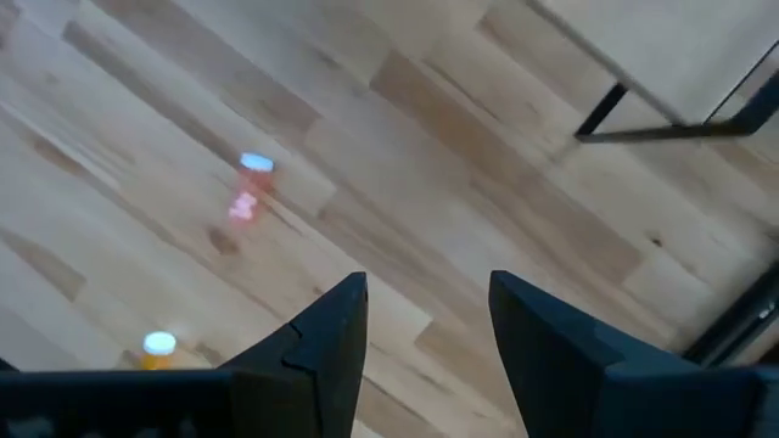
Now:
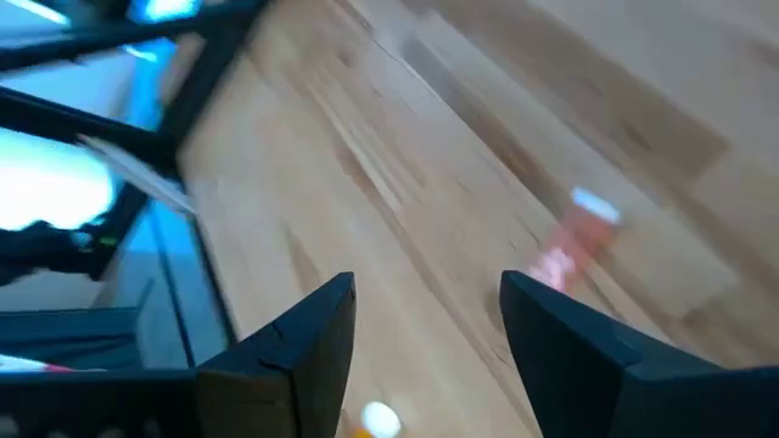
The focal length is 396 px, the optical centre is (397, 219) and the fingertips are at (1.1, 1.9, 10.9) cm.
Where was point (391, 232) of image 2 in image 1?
[117, 206]
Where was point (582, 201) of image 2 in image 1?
[251, 158]
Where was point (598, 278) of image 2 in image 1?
[272, 204]
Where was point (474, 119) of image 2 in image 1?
[157, 103]
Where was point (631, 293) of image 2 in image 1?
[291, 209]
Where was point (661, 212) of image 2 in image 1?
[293, 157]
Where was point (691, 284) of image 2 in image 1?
[317, 196]
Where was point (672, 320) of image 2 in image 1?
[313, 218]
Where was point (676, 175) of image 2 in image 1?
[296, 133]
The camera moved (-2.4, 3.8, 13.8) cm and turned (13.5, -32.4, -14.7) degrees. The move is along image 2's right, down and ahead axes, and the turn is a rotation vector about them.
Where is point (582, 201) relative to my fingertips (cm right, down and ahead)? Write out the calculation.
In image 1: (251, 158)
Lens distortion: small
Corrected for the turn = (251, 158) rotated by (-13.5, 32.4, 14.7) degrees = (489, 249)
Shift in x = 489 − 582 = -93 px
Pixels from centre = 489 − 397 = 92 px
Depth = (focal length × move right − pixels from centre × move ahead) ÷ shift = (396 × (-2.4) − 92 × 13.8) ÷ (-93) = (-950.4 − 1269.6) ÷ (-93) = -2220 ÷ (-93) = 23.9 cm
Right of the camera = (x − centre x) × depth ÷ focal length = (582 − 397) × 23.9 ÷ 396 = 11.2 cm
Down from the camera = (y − centre y) × depth ÷ focal length = (201 − 219) × 23.9 ÷ 396 = -1.1 cm
Offset = (right, down, depth) − fingertips = (11.2, -1.1, 23.9) − (1.1, 1.9, 10.9) = (10.1, -3.0, 13.0) cm
Between the fingers? no
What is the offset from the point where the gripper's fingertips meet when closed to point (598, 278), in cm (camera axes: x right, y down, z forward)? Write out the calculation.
In image 1: (272, 204)
Lens distortion: small
Corrected for the turn = (272, 204) rotated by (-13.5, 32.4, 14.7) degrees = (496, 297)
Shift in x = 496 − 598 = -102 px
Pixels from centre = 496 − 397 = 99 px
Depth = (focal length × move right − pixels from centre × move ahead) ÷ shift = (396 × (-2.4) − 99 × 13.8) ÷ (-102) = (-950.4 − 1366.2) ÷ (-102) = -2316.6 ÷ (-102) = 22.7 cm
Right of the camera = (x − centre x) × depth ÷ focal length = (598 − 397) × 22.7 ÷ 396 = 11.5 cm
Down from the camera = (y − centre y) × depth ÷ focal length = (278 − 219) × 22.7 ÷ 396 = 3.4 cm
Offset = (right, down, depth) − fingertips = (11.5, 3.4, 22.7) − (1.1, 1.9, 10.9) = (10.4, 1.5, 11.8) cm
Between the fingers? no
